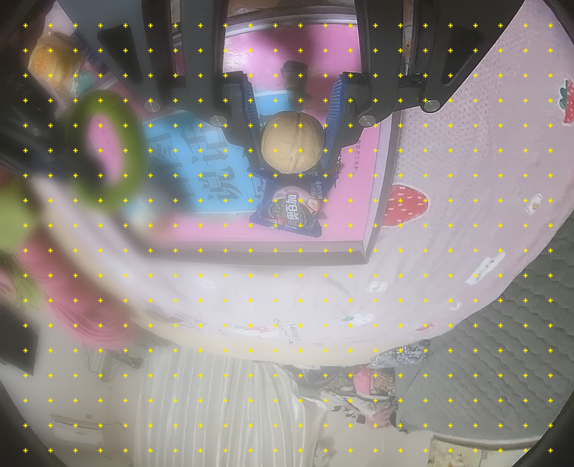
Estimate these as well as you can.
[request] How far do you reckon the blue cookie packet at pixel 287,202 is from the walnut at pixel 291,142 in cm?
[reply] 9cm
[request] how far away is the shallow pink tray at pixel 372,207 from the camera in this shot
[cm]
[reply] 20cm
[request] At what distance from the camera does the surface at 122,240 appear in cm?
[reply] 29cm
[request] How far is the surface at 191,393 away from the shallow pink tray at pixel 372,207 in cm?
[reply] 282cm
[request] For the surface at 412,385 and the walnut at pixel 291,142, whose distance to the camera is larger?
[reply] the surface at 412,385
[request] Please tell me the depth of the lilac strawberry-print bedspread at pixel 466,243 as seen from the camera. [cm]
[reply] 23cm
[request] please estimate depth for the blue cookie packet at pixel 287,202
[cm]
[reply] 18cm
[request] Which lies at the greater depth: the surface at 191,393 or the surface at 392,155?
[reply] the surface at 191,393
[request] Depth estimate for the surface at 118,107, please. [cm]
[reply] 8cm
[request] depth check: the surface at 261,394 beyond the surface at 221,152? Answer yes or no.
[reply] yes
